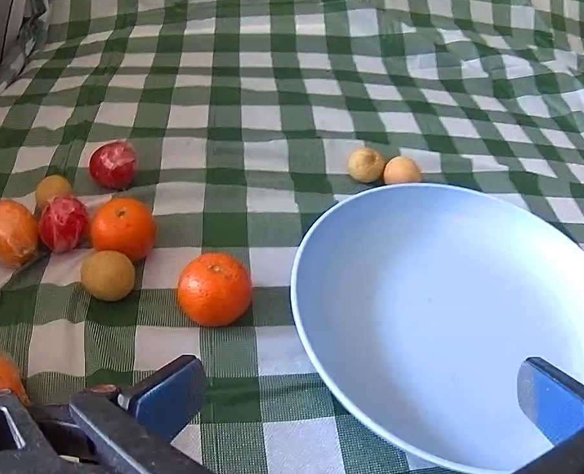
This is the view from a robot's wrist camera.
Q: I want to know how far the point at (18, 270) is from the camera.
A: It's roughly 24.7 cm from the lens.
Q: Give me the depth of the empty light blue plate @ (442, 293).
A: Its depth is about 27.1 cm.
Q: Distance of the point at (516, 227) from the lens?
A: 29.6 cm.
Q: What's the range from the camera to the point at (557, 184)?
A: Around 38.0 cm.
Q: Who's closer to the camera, the point at (69, 134) or the point at (141, 464)?
A: The point at (141, 464) is nearer.
Q: What's farther from the viewpoint: the point at (41, 163) or the point at (95, 329)?
A: The point at (41, 163), it's more distant.
Q: distance from the empty light blue plate @ (442, 293) to the point at (95, 329)?
A: Best guess: 19.5 cm.
